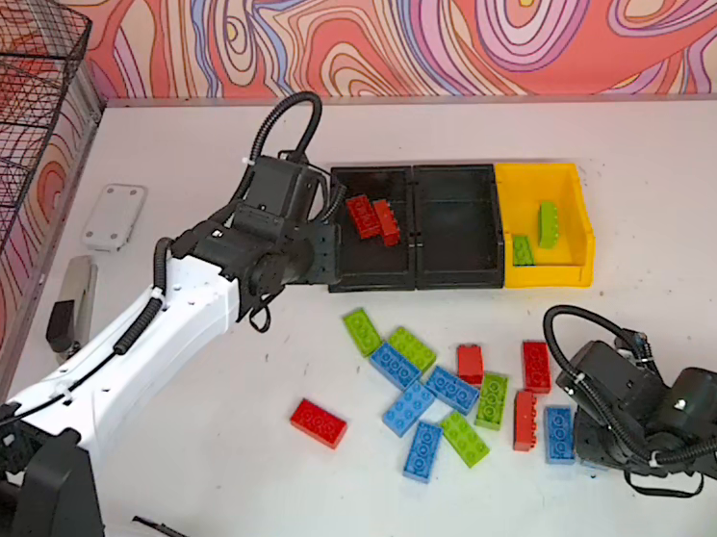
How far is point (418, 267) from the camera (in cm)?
96.2
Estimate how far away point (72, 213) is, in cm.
109.9
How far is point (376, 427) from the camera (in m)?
0.874
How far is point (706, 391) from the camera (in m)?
0.607
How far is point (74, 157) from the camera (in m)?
1.217
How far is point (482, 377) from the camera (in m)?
0.890
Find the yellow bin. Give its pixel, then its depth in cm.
(522, 190), 107.8 cm
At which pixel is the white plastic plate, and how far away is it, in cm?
(117, 210), 107.3 cm
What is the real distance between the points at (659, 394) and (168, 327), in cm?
44.4
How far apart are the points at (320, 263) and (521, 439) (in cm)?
33.2
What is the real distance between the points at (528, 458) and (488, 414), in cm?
6.9
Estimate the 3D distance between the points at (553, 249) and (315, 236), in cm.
41.7
